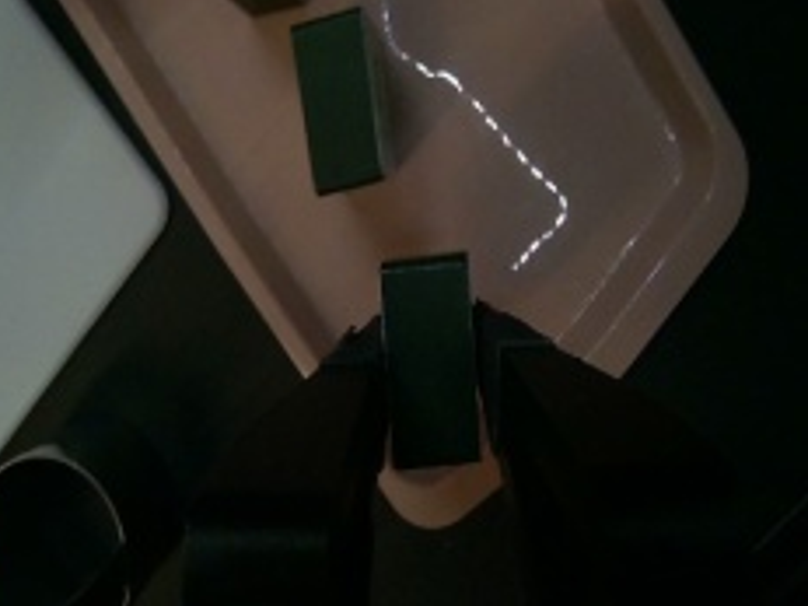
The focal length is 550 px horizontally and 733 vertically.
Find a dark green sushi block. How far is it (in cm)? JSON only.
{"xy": [424, 317], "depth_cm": 12.3}
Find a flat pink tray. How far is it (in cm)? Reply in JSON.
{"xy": [620, 71], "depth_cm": 18.5}
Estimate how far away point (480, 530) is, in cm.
20.1
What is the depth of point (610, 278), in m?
0.191
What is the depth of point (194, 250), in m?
0.196
